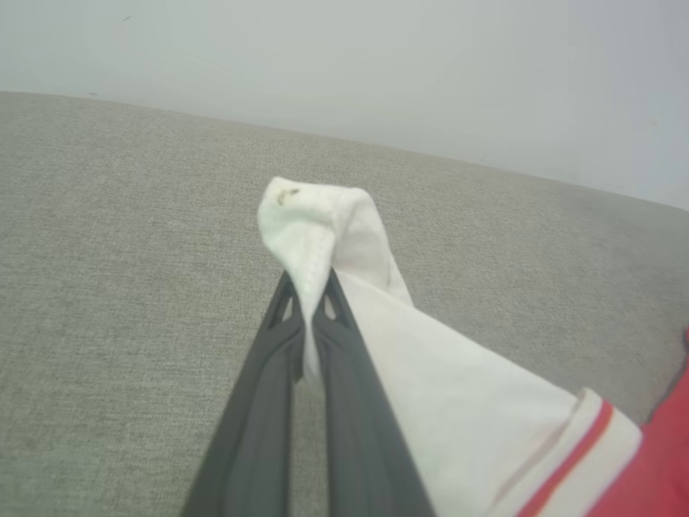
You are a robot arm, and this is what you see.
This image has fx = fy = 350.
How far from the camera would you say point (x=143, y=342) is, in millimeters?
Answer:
I'd estimate 168 millimeters.
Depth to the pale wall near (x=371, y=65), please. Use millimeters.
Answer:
Roughly 494 millimeters.
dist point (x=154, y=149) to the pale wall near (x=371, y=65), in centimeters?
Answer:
I get 33.9 centimeters.
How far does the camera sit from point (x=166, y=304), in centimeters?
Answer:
Roughly 18.4 centimeters from the viewpoint.
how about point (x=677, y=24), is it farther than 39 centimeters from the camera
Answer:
yes
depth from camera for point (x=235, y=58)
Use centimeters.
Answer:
I'd estimate 46.4 centimeters.
